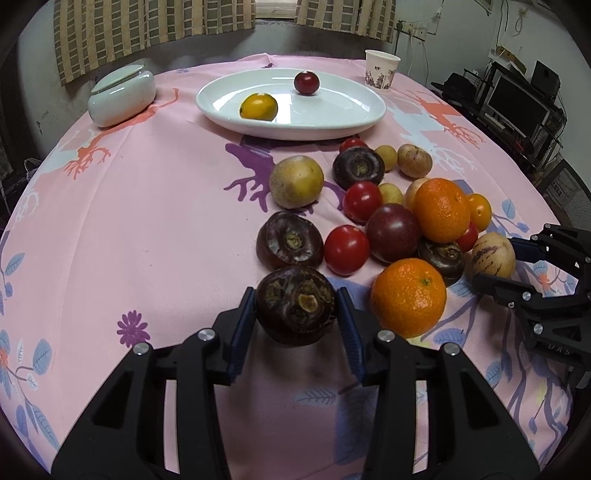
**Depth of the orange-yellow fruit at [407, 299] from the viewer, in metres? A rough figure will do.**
0.10 m

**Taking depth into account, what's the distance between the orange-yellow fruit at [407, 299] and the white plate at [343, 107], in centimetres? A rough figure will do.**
29 cm

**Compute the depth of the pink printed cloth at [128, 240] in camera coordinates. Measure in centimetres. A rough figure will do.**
14 cm

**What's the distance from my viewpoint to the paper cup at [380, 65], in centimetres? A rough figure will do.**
32 cm

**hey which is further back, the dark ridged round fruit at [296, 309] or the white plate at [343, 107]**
the white plate

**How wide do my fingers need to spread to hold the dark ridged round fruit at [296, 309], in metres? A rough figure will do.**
0.04 m

